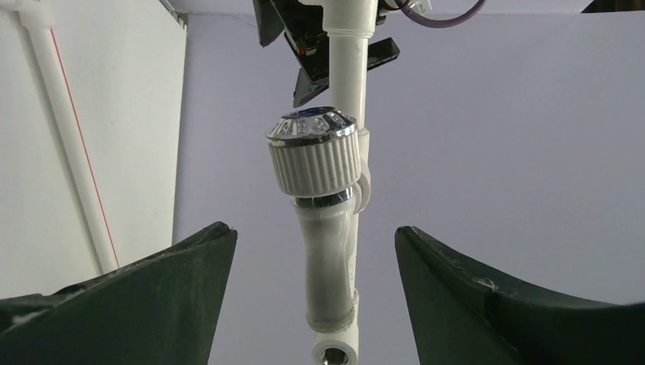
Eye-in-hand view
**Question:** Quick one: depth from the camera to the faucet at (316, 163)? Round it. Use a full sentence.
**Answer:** The faucet at (316, 163) lies at roughly 0.12m from the camera.

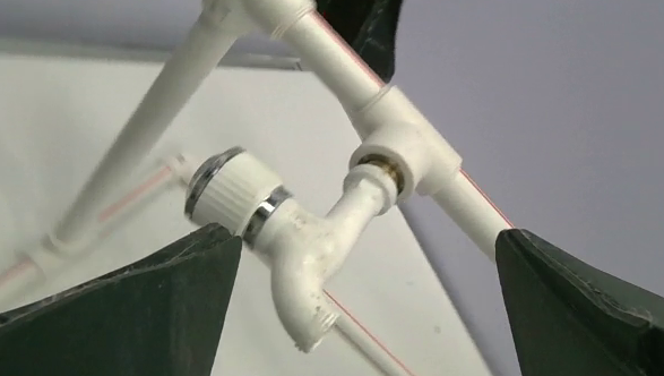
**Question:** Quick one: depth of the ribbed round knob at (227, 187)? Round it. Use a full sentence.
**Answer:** The ribbed round knob at (227, 187) lies at roughly 0.20m from the camera.

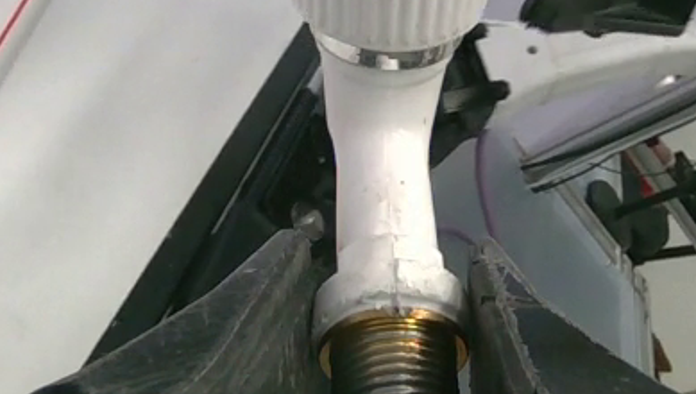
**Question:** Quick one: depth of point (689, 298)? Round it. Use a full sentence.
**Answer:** Point (689, 298) lies at roughly 2.90m from the camera.

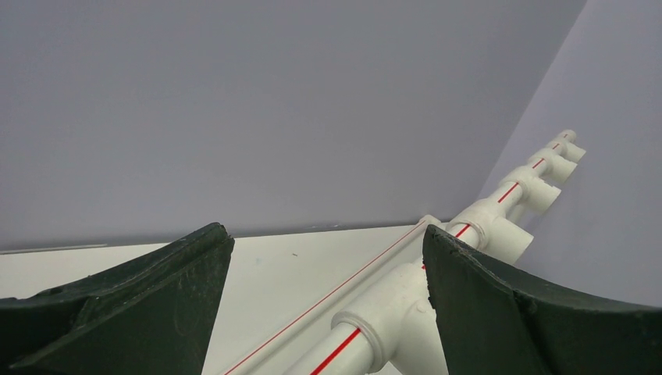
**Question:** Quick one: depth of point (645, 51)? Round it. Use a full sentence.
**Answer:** Point (645, 51) lies at roughly 0.67m from the camera.

